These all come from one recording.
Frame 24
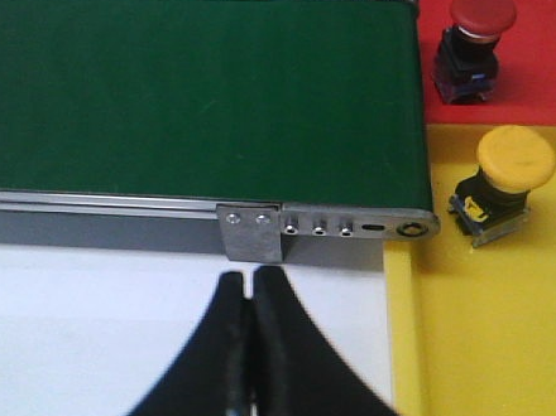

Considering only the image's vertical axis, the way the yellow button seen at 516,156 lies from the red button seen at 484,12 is down.
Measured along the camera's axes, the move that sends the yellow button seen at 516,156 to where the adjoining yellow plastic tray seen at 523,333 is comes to 1 centimetre right, 10 centimetres down and 3 centimetres forward.
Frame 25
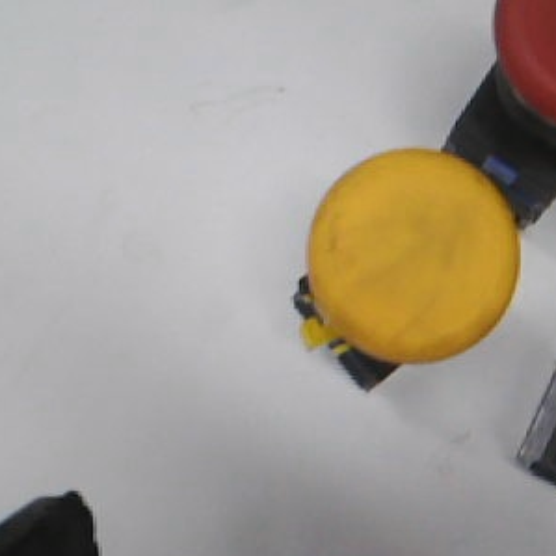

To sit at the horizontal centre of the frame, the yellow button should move left.
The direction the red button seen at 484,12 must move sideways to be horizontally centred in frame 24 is left.
